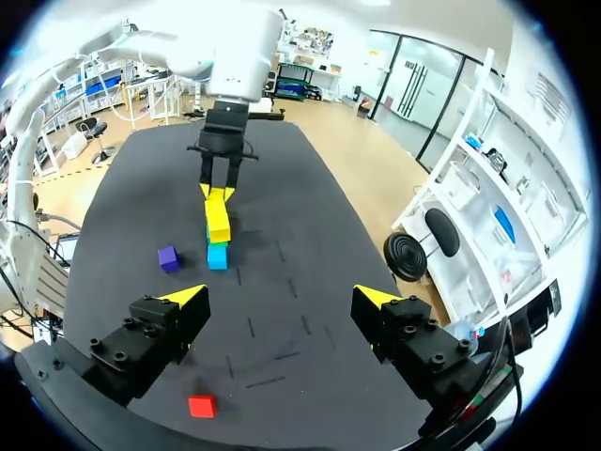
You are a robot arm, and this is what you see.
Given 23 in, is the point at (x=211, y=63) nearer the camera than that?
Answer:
Yes.
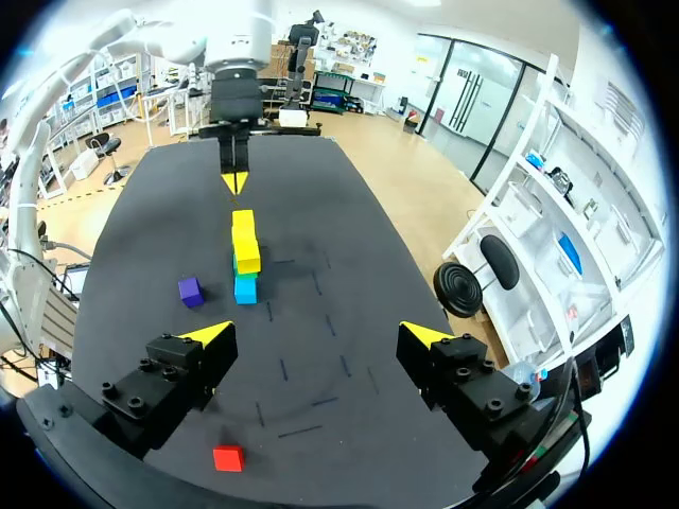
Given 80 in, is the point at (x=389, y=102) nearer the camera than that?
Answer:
No.
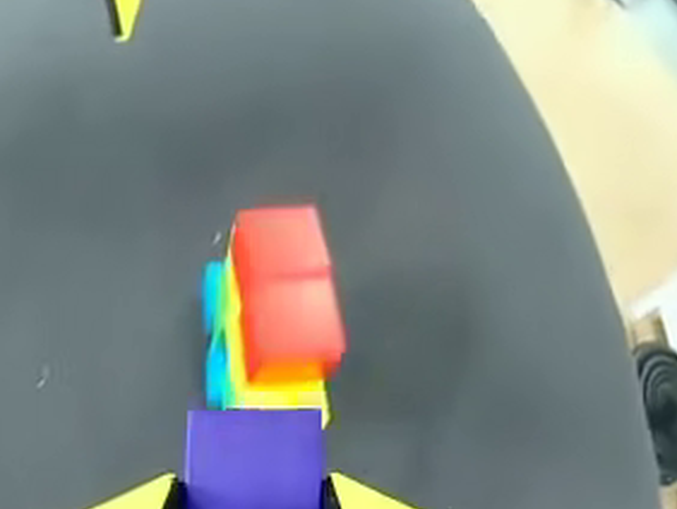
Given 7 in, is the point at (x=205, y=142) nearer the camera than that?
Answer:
No.
